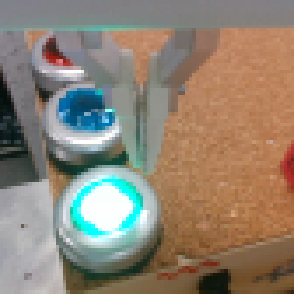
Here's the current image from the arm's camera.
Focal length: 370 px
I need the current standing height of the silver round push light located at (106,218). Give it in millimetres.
42 millimetres

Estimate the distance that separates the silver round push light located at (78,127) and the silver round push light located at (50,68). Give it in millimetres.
79 millimetres

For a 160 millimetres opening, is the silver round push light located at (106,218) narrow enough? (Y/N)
Y

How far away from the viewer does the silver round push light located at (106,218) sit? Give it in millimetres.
226 millimetres

